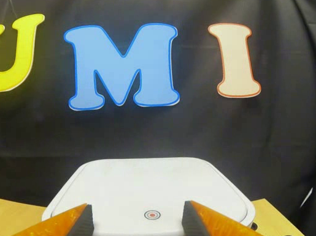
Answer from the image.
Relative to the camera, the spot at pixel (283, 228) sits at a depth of 16 inches.
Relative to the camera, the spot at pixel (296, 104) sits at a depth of 24 inches.
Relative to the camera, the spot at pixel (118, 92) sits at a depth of 22 inches.
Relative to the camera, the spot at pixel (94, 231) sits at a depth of 5 inches.
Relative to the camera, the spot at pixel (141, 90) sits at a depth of 22 inches.
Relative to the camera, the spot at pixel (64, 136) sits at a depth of 22 inches.
